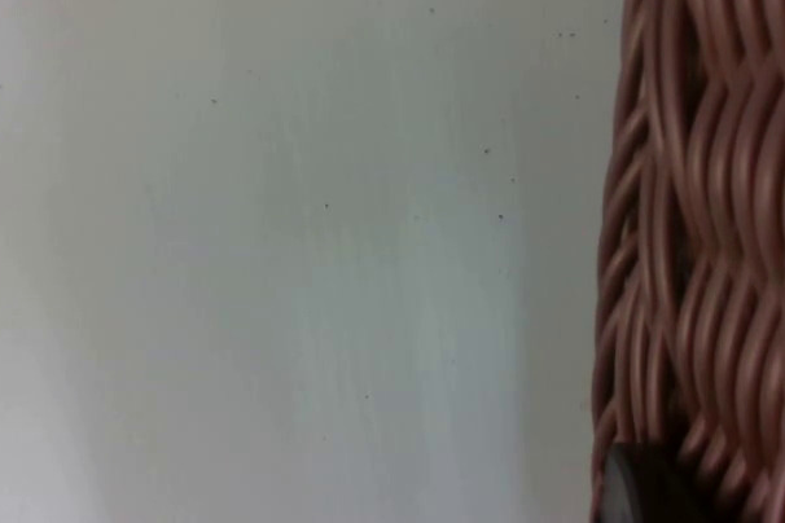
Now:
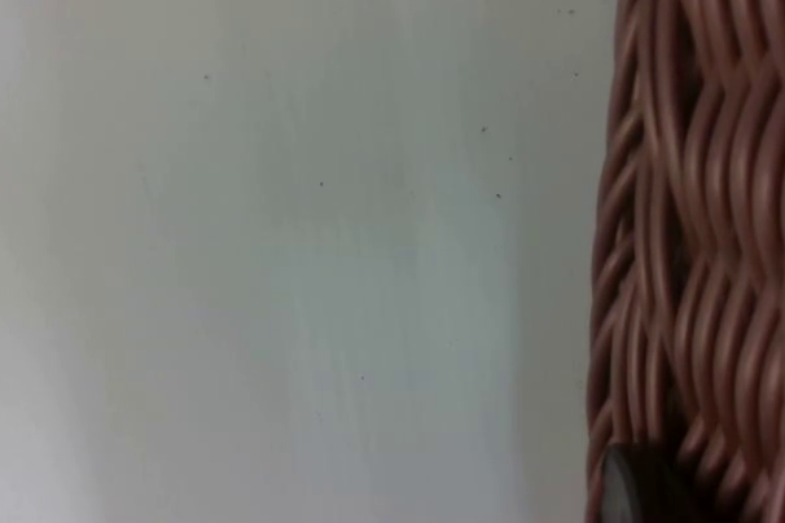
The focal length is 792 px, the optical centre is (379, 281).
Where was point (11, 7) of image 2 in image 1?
[24, 31]
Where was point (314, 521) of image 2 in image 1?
out of view
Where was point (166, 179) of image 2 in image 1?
[175, 199]
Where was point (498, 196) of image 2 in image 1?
[501, 215]
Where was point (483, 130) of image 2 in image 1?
[487, 150]
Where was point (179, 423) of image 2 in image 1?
[186, 440]
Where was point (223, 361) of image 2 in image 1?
[230, 379]
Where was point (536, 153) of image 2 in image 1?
[540, 173]
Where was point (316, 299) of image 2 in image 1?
[322, 317]
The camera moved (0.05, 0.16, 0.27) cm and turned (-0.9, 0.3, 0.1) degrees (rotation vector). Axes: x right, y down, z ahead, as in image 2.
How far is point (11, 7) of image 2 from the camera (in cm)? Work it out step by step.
In image 1: (24, 31)
Lens distortion: small
With the camera's turn undone = (24, 31) rotated by (0.9, -0.3, -0.1) degrees = (17, 17)
Shift in y = 17 - 7 = 10 px
Pixels from centre = 17 - 281 = -264 px
Depth = (focal length * move down - pixels from centre * move ahead) / shift = (792 * 0.16 - (-264) * 0.27) / 10 = (126.72 - (-71.28)) / 10 = 198 / 10 = 19.8 cm
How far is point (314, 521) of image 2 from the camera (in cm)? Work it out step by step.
In image 1: out of view, so can't triangulate
Estimated depth: about 23.9 cm
